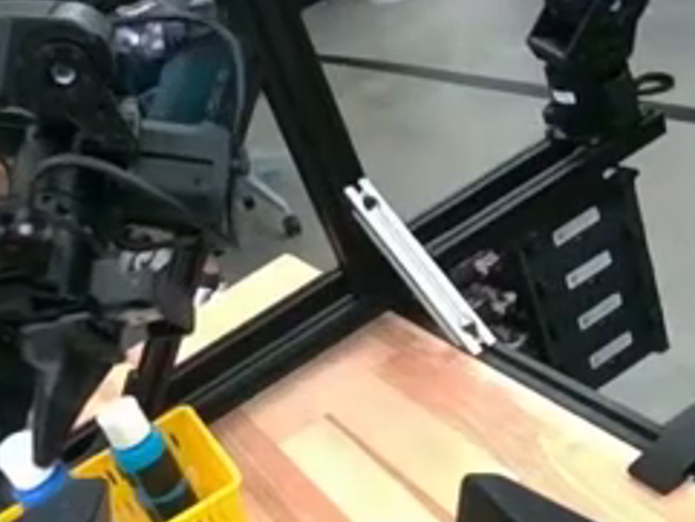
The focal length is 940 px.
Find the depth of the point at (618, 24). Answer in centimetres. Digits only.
76.4
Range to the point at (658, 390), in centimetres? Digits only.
185.5
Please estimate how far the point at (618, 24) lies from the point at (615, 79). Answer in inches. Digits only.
1.8
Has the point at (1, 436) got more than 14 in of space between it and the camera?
yes
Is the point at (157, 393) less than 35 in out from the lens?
yes
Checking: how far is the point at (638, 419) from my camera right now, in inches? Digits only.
21.6
